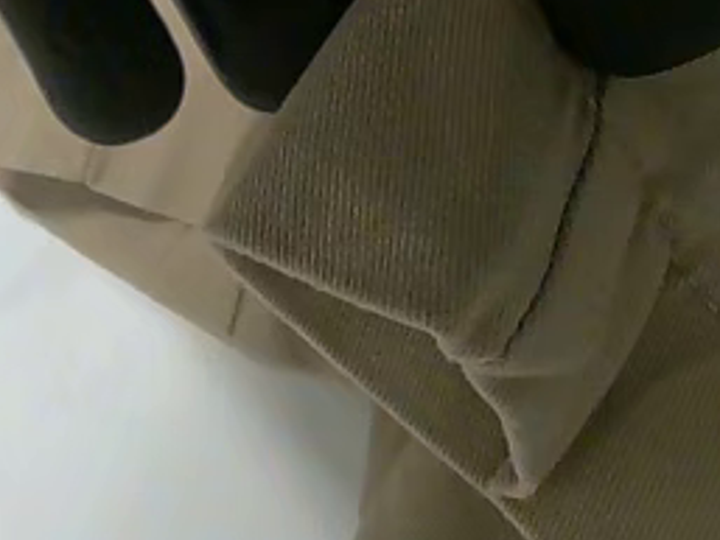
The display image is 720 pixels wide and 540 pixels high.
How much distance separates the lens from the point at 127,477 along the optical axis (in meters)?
0.226

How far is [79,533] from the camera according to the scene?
224 mm

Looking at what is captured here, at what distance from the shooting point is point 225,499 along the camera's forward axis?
21.2cm

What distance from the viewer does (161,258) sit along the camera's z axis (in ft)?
0.814

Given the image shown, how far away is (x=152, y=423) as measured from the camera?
0.754ft

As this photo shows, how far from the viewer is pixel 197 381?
23.0cm

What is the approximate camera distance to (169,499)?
0.716 ft

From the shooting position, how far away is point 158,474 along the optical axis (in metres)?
0.223

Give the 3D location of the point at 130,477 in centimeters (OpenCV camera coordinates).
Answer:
(-4.5, 4.0, 22.5)

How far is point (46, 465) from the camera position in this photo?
23.7cm
